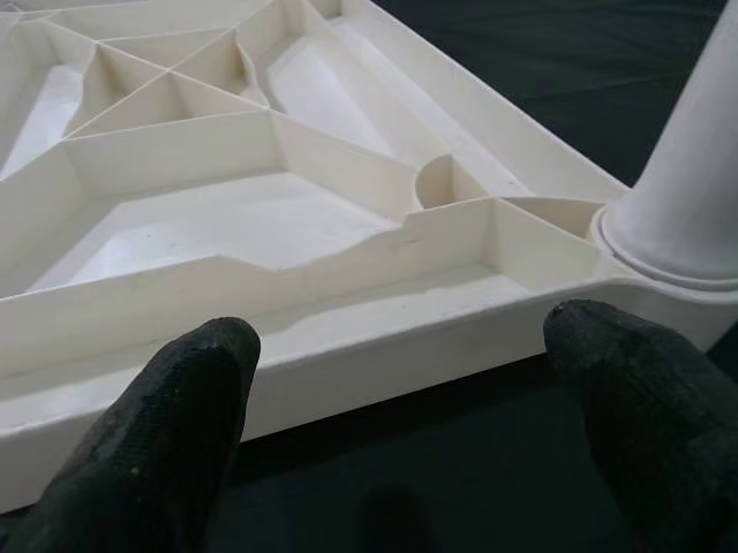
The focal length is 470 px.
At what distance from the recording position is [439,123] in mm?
283

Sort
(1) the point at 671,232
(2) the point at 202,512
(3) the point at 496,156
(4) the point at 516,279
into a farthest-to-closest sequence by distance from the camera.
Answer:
(3) the point at 496,156 > (4) the point at 516,279 > (1) the point at 671,232 > (2) the point at 202,512

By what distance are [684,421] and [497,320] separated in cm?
7.4

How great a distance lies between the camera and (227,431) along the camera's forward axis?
7.8cm

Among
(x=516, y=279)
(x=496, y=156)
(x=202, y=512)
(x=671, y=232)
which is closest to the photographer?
(x=202, y=512)

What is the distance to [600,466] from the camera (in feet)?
0.26

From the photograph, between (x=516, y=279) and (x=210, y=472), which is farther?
(x=516, y=279)

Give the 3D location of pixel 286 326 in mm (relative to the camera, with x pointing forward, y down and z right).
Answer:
(168, 17, -31)

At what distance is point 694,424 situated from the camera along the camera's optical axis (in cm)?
6.2

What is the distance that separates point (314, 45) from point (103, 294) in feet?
0.97

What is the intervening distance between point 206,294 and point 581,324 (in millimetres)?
120

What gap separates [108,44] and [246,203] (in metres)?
0.15

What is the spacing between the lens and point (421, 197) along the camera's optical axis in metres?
0.20

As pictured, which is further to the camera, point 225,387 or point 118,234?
point 118,234

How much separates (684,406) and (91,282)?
154 mm

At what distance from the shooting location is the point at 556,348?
9.5cm

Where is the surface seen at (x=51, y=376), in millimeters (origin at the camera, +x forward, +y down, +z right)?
(158, 33, -109)

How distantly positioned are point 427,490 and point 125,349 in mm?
113

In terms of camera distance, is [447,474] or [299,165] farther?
[299,165]

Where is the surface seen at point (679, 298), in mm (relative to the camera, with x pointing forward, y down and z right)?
(140, 6, 91)

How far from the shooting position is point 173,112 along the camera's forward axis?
266 mm

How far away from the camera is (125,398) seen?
67 millimetres

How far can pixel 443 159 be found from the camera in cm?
20.6
